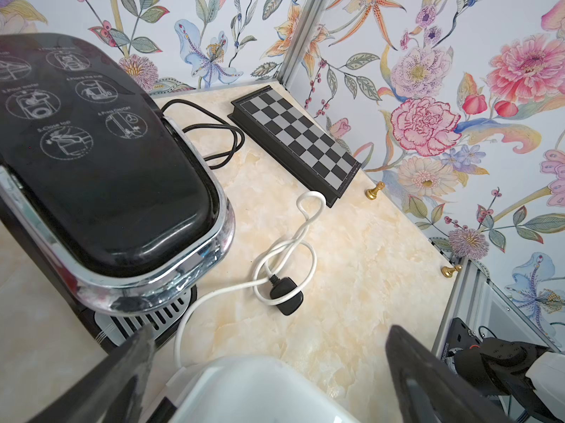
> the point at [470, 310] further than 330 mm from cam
Yes
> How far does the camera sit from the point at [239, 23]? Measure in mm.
540 mm
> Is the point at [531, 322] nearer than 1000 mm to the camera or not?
Yes
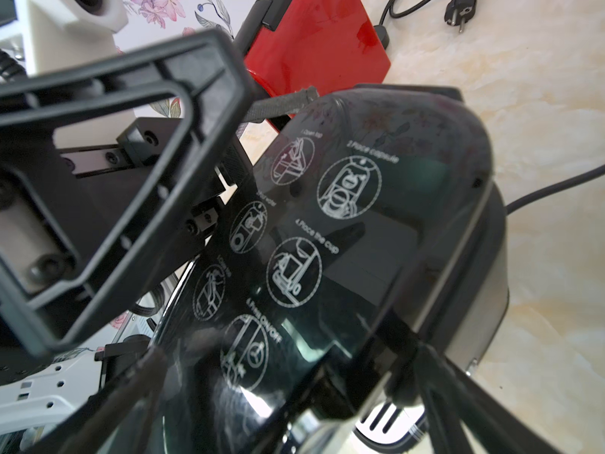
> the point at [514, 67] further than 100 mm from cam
Yes
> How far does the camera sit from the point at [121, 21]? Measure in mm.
112 mm
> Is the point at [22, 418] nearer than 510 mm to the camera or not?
Yes
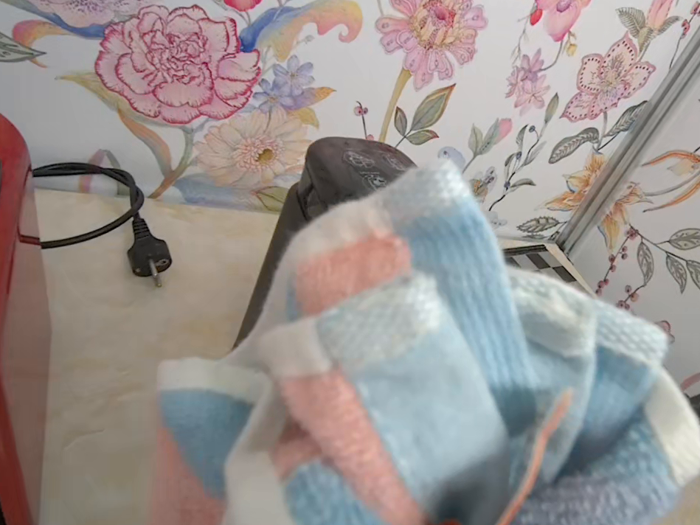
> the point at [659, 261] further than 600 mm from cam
Yes
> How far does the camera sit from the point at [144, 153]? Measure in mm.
631 mm
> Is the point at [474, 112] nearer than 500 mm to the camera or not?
No
